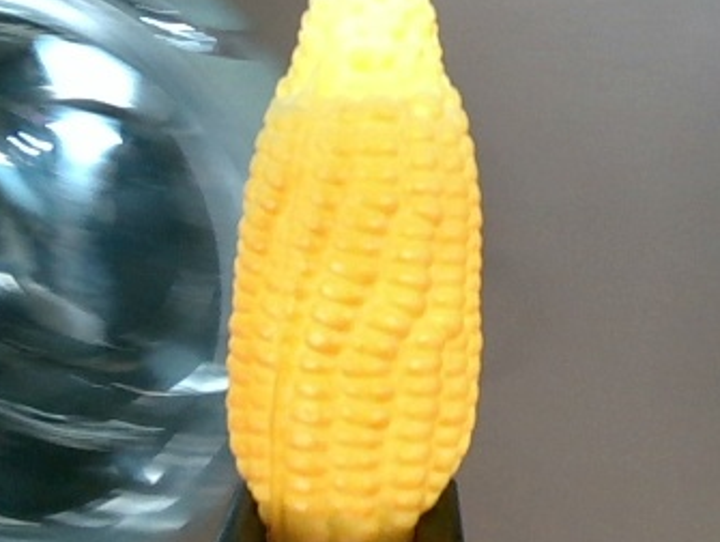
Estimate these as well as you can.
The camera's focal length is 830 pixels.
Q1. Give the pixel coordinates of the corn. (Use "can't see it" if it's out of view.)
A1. (351,325)

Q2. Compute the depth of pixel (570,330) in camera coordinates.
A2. 41.3 cm

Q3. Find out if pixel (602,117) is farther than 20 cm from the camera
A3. yep

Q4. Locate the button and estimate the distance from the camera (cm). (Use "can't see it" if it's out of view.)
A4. can't see it

